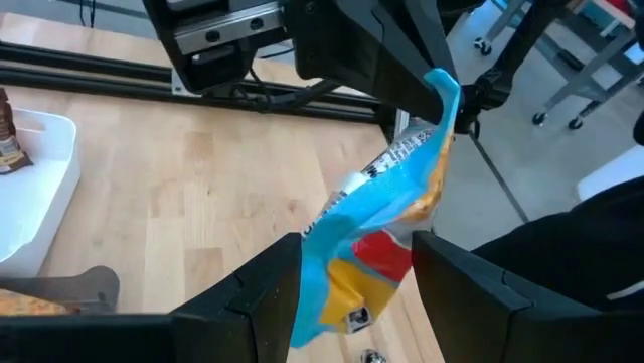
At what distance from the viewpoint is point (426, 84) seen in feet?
0.397

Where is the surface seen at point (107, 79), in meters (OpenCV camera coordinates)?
(-0.362, -0.176, 0.538)

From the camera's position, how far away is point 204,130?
1.856 feet

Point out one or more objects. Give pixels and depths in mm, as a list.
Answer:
- blue snack bag (378, 227): 104 mm

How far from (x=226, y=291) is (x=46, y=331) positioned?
1.28 inches

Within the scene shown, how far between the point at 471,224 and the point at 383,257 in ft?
6.967

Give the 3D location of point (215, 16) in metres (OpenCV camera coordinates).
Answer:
(-0.047, -0.073, 0.140)

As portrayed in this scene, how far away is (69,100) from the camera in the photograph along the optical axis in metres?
0.504

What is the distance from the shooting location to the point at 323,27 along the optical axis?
142 mm

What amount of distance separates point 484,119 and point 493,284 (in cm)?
327.4

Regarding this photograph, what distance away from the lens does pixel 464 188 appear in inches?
87.61

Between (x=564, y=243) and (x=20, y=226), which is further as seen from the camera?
(x=564, y=243)

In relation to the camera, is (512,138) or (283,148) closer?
(283,148)

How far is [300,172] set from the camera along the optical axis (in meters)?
0.588

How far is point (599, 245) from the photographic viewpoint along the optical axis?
763mm

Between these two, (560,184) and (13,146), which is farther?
(560,184)

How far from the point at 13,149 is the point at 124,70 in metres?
0.234

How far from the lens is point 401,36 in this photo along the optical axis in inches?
5.01
